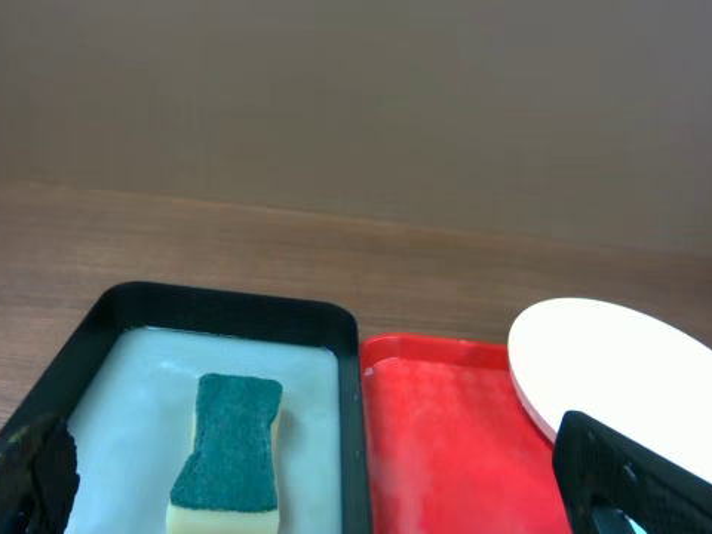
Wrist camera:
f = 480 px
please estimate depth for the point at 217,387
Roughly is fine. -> 288 millimetres.
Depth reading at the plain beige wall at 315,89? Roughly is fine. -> 549 millimetres.
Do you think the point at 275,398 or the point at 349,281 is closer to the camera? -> The point at 275,398.
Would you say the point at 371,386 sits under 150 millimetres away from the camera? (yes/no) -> No.
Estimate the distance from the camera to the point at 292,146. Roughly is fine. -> 580 millimetres.
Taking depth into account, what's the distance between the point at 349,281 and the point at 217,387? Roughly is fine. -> 221 millimetres.
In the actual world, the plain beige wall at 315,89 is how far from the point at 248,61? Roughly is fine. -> 81 millimetres.
